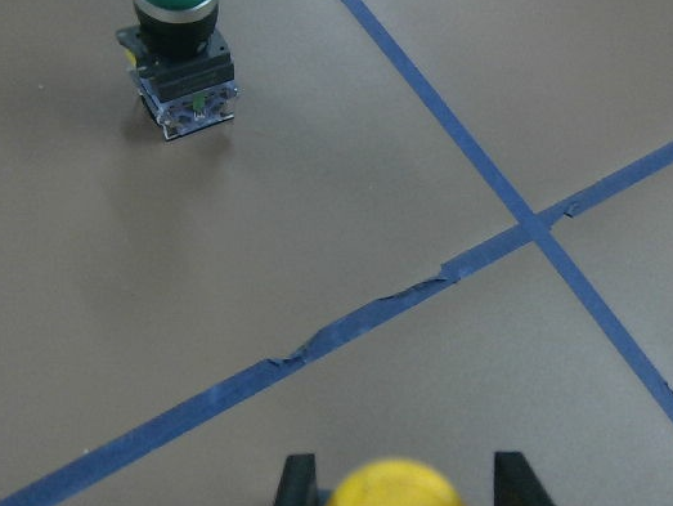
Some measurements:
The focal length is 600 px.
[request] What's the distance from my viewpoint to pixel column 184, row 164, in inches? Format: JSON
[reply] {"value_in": 10.2}
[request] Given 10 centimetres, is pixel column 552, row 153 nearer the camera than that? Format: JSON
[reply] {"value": false}
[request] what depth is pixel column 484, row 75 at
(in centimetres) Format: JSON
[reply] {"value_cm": 30.8}
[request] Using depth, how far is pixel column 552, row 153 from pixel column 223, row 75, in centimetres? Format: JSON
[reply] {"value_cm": 16.0}
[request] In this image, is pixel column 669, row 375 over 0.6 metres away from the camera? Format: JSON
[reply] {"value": false}
